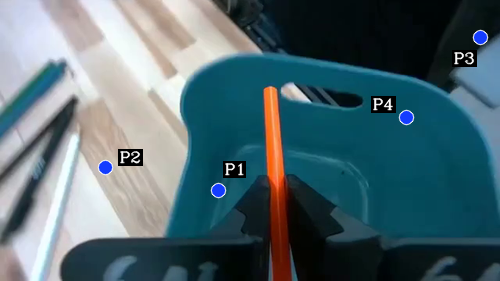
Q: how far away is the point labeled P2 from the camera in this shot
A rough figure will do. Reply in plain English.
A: Its depth is about 0.26 m.
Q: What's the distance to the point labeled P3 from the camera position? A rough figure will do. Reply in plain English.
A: Its depth is about 0.54 m.
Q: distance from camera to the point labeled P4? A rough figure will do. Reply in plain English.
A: I'd estimate 0.18 m.
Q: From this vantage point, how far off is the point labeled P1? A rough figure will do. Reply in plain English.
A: Maybe 0.25 m.
